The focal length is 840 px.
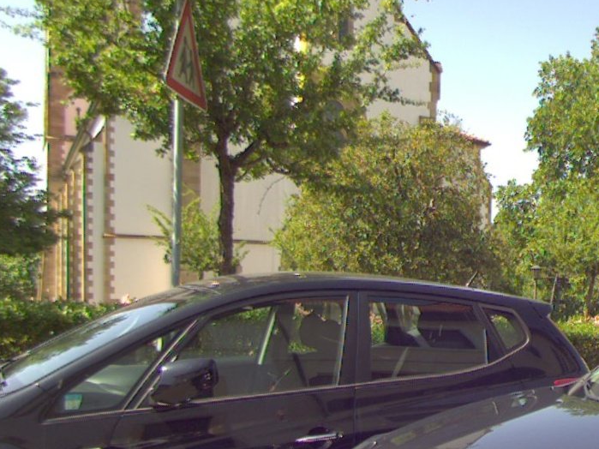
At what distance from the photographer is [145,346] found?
3.85m

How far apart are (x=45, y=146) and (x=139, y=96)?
55.4m

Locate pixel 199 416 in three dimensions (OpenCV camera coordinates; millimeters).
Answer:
(-420, 799, 3776)

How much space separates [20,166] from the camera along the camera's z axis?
40696mm

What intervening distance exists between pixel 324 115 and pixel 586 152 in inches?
1813

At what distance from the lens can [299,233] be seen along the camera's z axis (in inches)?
714

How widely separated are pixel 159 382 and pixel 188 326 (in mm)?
315

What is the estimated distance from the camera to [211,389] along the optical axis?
12.9 feet

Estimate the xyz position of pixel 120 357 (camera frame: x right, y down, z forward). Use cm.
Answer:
(-73, 55, 378)

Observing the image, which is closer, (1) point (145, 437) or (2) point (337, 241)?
(1) point (145, 437)

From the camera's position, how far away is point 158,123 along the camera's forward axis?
7904 millimetres

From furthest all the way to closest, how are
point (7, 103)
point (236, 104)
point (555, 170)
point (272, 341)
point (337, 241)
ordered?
point (555, 170)
point (7, 103)
point (337, 241)
point (236, 104)
point (272, 341)

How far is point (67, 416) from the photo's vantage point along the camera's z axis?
12.1 ft

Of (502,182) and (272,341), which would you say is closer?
(272,341)

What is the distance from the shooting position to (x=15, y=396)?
3739mm

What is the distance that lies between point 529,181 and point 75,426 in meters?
56.7

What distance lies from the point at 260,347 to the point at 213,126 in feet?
9.25

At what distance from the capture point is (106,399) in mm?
3733

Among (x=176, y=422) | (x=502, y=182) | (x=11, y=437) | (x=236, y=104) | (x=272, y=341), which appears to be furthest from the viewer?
(x=502, y=182)

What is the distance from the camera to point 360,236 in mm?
16334

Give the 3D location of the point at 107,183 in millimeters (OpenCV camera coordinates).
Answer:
(-7390, -1431, 36859)

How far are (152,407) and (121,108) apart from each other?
15.4 feet

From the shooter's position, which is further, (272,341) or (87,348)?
(272,341)
